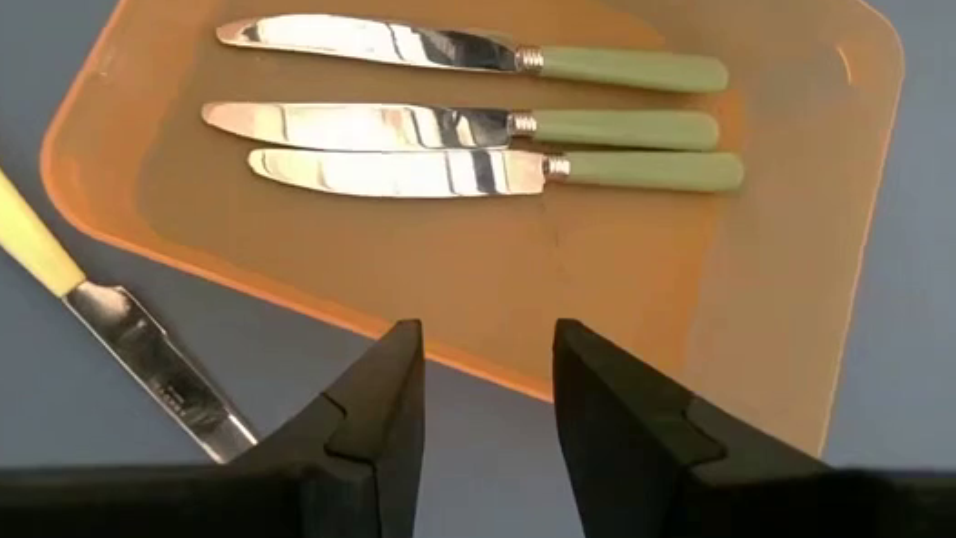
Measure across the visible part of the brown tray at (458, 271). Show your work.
Physical size ≈ 28.7 cm
Edges: (98, 43), (873, 210)
Size in pixels = √((873 - 98)² + (210 - 43)²) = 793 px
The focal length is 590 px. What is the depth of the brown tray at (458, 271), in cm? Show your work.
Depth = focal length · physical size / size in pixels = 590 · 28.7 / 793 = 21.4 cm
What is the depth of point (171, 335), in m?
0.201
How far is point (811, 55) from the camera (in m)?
0.250
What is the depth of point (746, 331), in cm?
24.1
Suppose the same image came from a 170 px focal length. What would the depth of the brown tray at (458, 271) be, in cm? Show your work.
Depth = focal length · physical size / size in pixels = 170 · 28.7 / 793 = 6.2 cm
